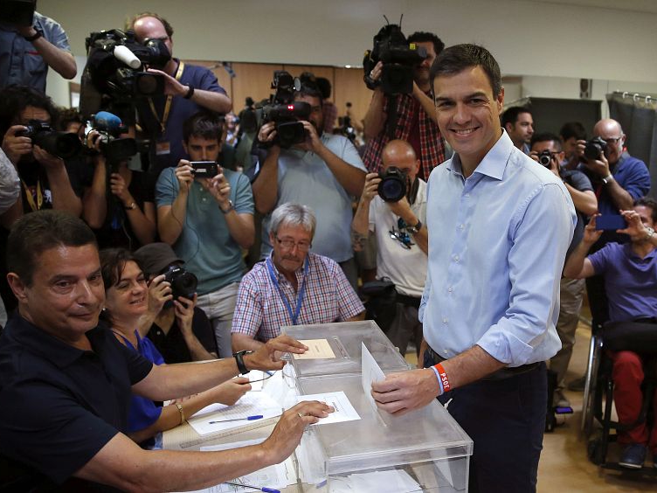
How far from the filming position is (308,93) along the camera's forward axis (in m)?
3.15

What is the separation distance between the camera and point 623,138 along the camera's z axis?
4.00 metres

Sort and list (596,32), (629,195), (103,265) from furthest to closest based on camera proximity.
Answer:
(596,32), (629,195), (103,265)

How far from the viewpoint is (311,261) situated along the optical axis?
275 centimetres

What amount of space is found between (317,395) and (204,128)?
1.86 metres

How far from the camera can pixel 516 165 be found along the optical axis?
1439mm

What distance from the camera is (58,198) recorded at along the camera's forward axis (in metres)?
2.57

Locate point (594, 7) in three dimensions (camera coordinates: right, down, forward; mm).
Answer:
(2613, -2348, 5591)

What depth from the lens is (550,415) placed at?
3.25m

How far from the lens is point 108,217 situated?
285cm

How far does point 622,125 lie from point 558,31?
118 centimetres

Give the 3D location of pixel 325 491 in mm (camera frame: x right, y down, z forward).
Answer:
(-7, 527, 1218)

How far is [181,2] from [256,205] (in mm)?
2427

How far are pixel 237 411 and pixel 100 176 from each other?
147cm

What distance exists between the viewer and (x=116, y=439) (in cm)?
121

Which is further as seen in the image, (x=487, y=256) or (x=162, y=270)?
(x=162, y=270)

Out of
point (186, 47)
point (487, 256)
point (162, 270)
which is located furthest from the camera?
point (186, 47)

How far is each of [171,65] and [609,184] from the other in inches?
109

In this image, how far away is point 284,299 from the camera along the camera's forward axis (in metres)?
2.64

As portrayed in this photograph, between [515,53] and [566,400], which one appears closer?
[566,400]

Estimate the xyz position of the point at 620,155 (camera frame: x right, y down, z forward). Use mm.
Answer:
(2030, -634, 3956)

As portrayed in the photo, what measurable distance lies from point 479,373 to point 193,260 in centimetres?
191

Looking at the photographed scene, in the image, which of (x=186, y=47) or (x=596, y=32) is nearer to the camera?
(x=186, y=47)
